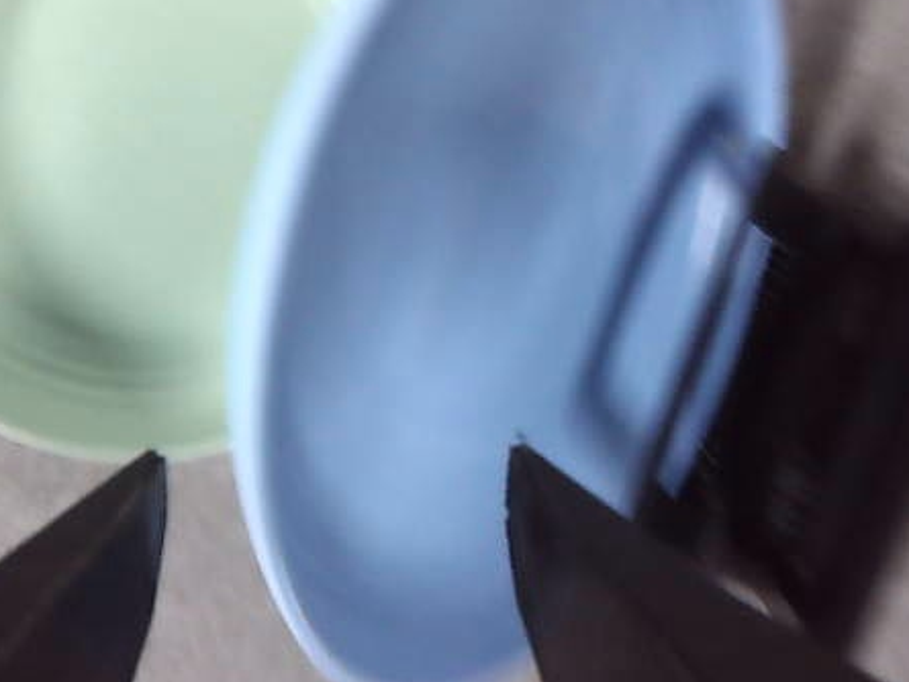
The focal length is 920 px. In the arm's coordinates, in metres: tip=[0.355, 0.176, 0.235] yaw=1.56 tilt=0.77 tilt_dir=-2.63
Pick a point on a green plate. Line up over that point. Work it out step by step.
Green plate: pixel (50, 121)
Where the gripper would land: (597, 505)
Error right in the image ≈ -0.146 m
Error up in the image ≈ 0.116 m
Image right, in the arm's axes = (cos(yaw), sin(yaw)) = (cos(1.56), sin(1.56)) = (0.011, 1.000)
Image up, in the arm's axes = (-sin(yaw), cos(yaw)) = (-1.000, 0.011)
Move = error right * image right + error up * image up = -0.146 * (0.011, 1.000) + 0.116 * (-1.000, 0.011) = (-0.118, -0.145) m
New position = tip + move = (0.355, 0.176) + (-0.118, -0.145) = (0.237, 0.031) m
Length of the move = sqrt((-0.118)^2 + (-0.145)^2) = 0.187 m
Lined up already (within 0.02 m)? 0.187 >= 0.02, so no
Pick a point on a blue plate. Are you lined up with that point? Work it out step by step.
Blue plate: pixel (519, 262)
Where the gripper would land: (597, 505)
Error right in the image ≈ -0.001 m
Error up in the image ≈ 0.060 m
Image right, in the arm's axes = (cos(yaw), sin(yaw)) = (cos(1.56), sin(1.56)) = (0.011, 1.000)
Image up, in the arm's axes = (-sin(yaw), cos(yaw)) = (-1.000, 0.011)
Move = error right * image right + error up * image up = -0.001 * (0.011, 1.000) + 0.060 * (-1.000, 0.011) = (-0.060, 0.000) m
New position = tip + move = (0.355, 0.176) + (-0.060, 0.000) = (0.295, 0.176) m
Length of the move = sqrt((-0.060)^2 + 0.000^2) = 0.060 m
Lined up (within 0.02 m)? 0.060 >= 0.02, so no
